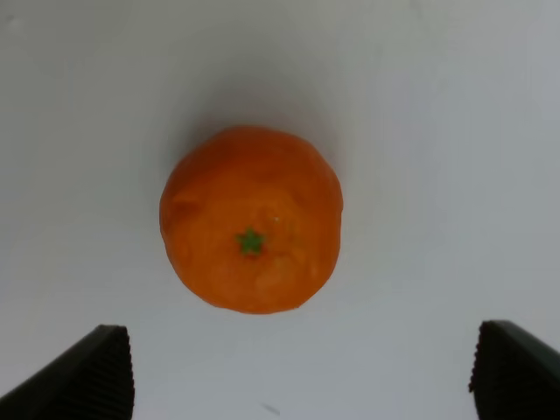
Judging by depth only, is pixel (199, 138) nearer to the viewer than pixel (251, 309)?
Nope.
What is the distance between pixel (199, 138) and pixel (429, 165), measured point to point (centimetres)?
10.8cm.
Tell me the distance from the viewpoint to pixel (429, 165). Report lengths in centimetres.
24.8cm.
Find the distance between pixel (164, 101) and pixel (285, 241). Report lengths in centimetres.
9.5cm.
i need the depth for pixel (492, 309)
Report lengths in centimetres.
27.6cm.
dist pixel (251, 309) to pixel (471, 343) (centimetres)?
13.9cm.
